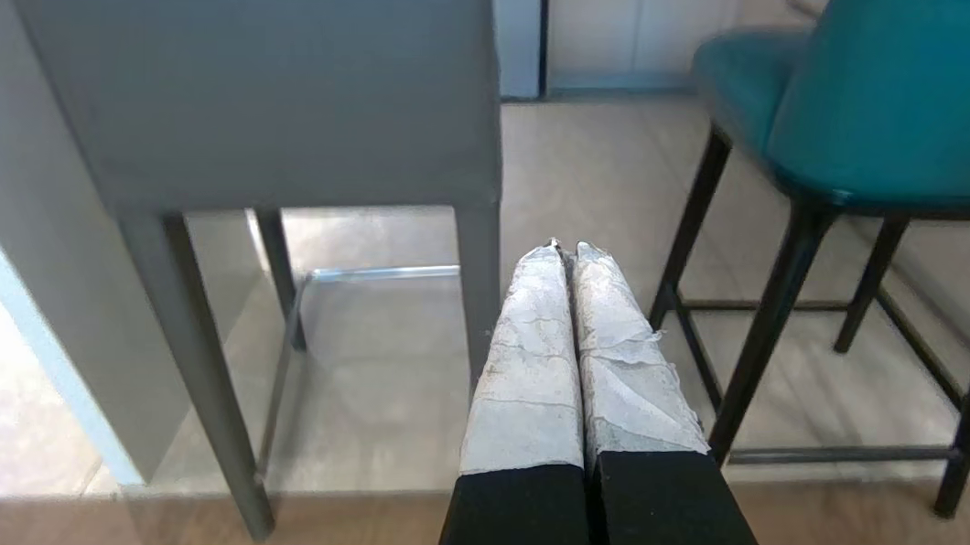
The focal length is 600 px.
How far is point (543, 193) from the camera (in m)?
1.80
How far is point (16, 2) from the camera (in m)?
0.46
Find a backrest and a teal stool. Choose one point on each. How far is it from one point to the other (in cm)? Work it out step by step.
Backrest: pixel (273, 80), depth ≈ 50.8 cm
Teal stool: pixel (907, 112), depth ≈ 52.1 cm
Offset across the image ≈ 55.6 cm
Depth offset = 52.1 - 50.8 = 1.3 cm
Straight-line distance = √(offset across the image² + depth offset²) = √(55.6² + 1.3²) = 55.6 cm
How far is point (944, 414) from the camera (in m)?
1.10
